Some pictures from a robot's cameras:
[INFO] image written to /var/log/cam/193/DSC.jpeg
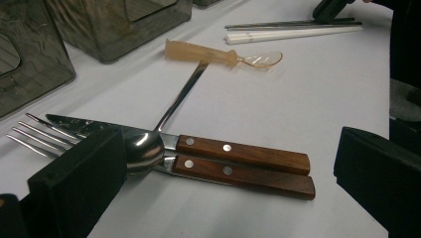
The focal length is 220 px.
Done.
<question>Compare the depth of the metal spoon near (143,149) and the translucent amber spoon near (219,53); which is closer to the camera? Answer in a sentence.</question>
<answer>The metal spoon is in front.</answer>
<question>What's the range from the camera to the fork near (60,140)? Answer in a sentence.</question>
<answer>The depth is 15.3 cm.</answer>
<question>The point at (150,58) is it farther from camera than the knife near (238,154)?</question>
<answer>yes</answer>
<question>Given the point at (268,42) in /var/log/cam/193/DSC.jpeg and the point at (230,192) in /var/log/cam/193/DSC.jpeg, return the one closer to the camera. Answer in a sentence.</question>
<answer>The point at (230,192) in /var/log/cam/193/DSC.jpeg is nearer the lens.</answer>
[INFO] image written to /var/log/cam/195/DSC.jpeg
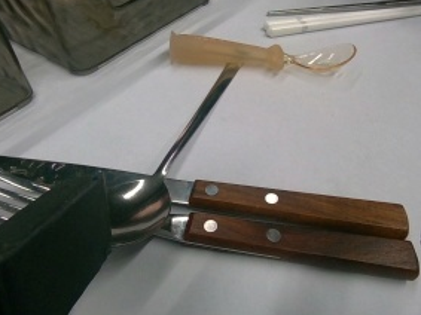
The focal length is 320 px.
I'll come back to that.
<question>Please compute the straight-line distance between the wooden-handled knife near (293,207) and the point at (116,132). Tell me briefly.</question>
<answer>About 10.7 cm.</answer>
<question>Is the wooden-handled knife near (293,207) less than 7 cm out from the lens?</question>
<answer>no</answer>
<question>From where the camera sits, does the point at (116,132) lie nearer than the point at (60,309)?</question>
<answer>no</answer>
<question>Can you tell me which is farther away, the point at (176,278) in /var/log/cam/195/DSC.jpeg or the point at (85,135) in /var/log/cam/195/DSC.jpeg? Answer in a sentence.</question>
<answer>The point at (85,135) in /var/log/cam/195/DSC.jpeg is farther.</answer>
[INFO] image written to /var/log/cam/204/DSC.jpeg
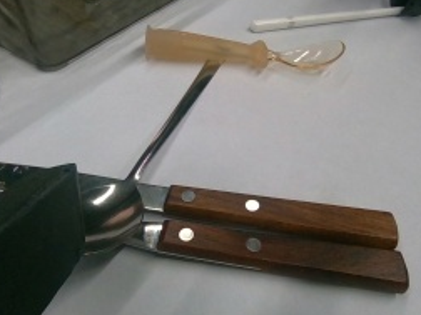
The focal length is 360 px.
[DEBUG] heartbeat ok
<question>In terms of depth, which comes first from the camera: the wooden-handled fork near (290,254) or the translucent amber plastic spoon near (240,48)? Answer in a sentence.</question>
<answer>That would be the wooden-handled fork.</answer>
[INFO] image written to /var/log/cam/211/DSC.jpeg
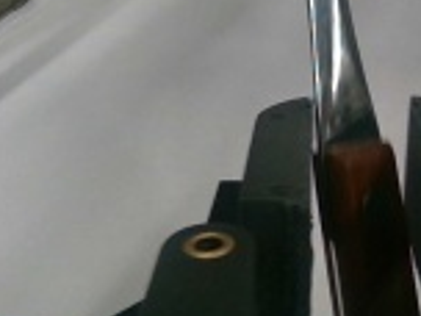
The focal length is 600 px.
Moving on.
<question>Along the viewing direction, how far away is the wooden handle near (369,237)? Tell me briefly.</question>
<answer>Approximately 8.4 cm.</answer>
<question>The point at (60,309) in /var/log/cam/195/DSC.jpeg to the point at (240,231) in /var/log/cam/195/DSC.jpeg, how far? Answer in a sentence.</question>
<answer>I'd say 8.0 cm.</answer>
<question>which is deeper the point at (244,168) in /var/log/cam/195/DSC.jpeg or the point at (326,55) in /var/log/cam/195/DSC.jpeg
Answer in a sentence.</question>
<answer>The point at (326,55) in /var/log/cam/195/DSC.jpeg, it's more distant.</answer>
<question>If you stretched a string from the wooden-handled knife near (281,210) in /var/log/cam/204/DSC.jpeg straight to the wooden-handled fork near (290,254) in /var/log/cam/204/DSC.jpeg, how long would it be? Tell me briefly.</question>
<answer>Approximately 1.9 cm.</answer>
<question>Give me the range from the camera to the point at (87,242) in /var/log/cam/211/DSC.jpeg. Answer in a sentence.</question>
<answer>I'd estimate 18.7 cm.</answer>
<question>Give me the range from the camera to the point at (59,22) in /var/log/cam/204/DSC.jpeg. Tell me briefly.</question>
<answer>Somewhere near 21.0 cm.</answer>
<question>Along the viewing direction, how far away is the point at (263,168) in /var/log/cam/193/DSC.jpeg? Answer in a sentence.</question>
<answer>That's 15.1 cm.</answer>
